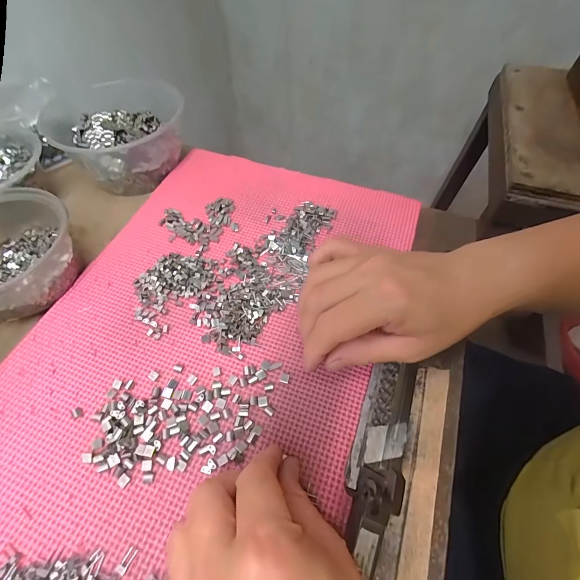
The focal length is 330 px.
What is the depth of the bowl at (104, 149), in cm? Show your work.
Edge pixels: (37, 130), (179, 130)
Actual size ≈ 16.5 cm
Size in the image = 179 − 37 = 142 px
Distance from the camera = focal length × actual size ÷ size in the image = 330 × 16.5 ÷ 142 = 38.3 cm
